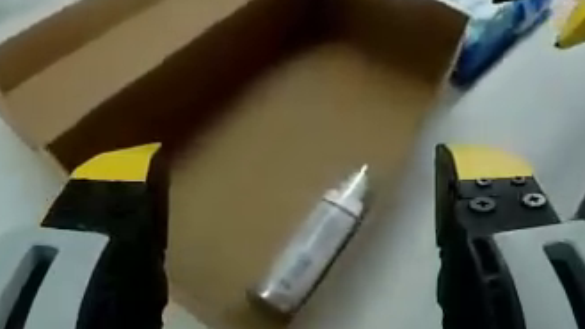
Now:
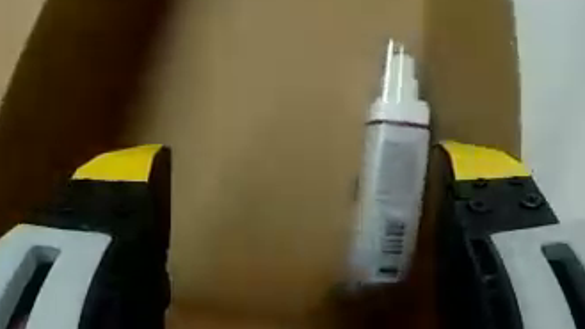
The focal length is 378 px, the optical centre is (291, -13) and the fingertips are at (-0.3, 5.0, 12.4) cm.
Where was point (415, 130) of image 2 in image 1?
[348, 217]
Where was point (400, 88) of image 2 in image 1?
[351, 190]
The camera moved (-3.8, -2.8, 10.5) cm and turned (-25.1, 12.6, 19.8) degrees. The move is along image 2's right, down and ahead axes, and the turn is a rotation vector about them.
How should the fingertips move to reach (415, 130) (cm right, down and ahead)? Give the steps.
Match in image 1: (348, 217)
Lens distortion: too large to triangulate
Depth by eye ≈ 14.7 cm
Right of the camera ≈ 5.3 cm
Down from the camera ≈ 6.1 cm
From the fingertips = (right, down, depth) - fingertips = (5.3, 6.1, 14.7) - (-0.3, 5.0, 12.4) = (5.6, 1.1, 2.3) cm
Would closing now pinch that exact spot? no
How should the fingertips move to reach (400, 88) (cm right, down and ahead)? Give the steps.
Match in image 1: (351, 190)
Lens distortion: too large to triangulate
Depth by eye ≈ 16.0 cm
Right of the camera ≈ 4.9 cm
Down from the camera ≈ 4.5 cm
From the fingertips = (right, down, depth) - fingertips = (4.9, 4.5, 16.0) - (-0.3, 5.0, 12.4) = (5.2, -0.5, 3.6) cm
Would closing now pinch that exact spot? no
